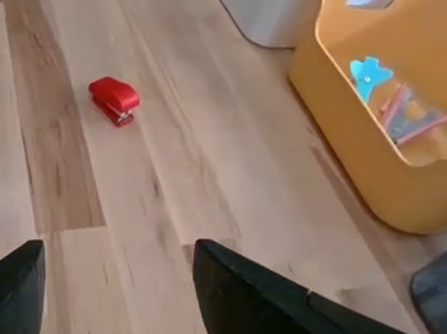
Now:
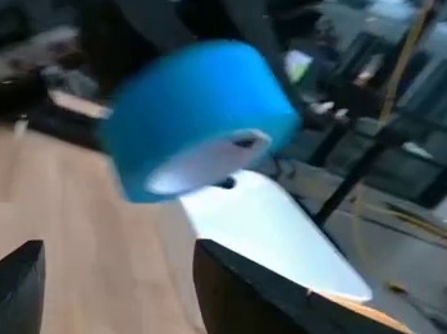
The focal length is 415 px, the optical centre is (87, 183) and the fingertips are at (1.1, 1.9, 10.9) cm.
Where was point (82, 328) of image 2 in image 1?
[157, 64]
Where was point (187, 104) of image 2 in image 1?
out of view
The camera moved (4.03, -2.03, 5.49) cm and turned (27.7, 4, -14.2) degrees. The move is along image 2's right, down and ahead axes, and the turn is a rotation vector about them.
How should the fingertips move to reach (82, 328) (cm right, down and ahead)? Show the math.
Match in image 1: (157, 64)
Lens distortion: small
With the camera's turn undone = (157, 64) rotated by (-27.7, -4, 14.2) degrees = (128, 284)
Parallax in x = 128 - 82 = 46 px
Pixels from centre = 128 - 87 = 41 px
Depth = (focal length * move right - pixels from centre * move ahead) / parallax = (415 * 4.03 - 41 * 5.49) / 46 = (1672.45 - 225.09) / 46 = 1447.36 / 46 = 31.5 cm
Right of the camera = (x - centre x) * depth / focal length = (82 - 87) * 31.5 / 415 = -0.4 cm
Down from the camera = (y - centre y) * depth / focal length = (328 - 183) * 31.5 / 415 = 11.0 cm
From the fingertips = (right, down, depth) - fingertips = (-0.4, 11.0, 31.5) - (1.1, 1.9, 10.9) = (-1.5, 9.1, 20.6) cm
If I closed now, would that point be between the fingertips? no
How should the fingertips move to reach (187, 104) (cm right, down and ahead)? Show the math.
Match in image 1: out of view, so can't triangulate
Estimated depth: about 11.8 cm
Right of the camera = (x - centre x) * depth / focal length = (187 - 87) * 11.8 / 415 = 2.8 cm
Down from the camera = (y - centre y) * depth / focal length = (104 - 183) * 11.8 / 415 = -2.2 cm
From the fingertips = (right, down, depth) - fingertips = (2.8, -2.2, 11.8) - (1.1, 1.9, 10.9) = (1.7, -4.1, 0.9) cm
If I closed now, would that point be between the fingertips? no
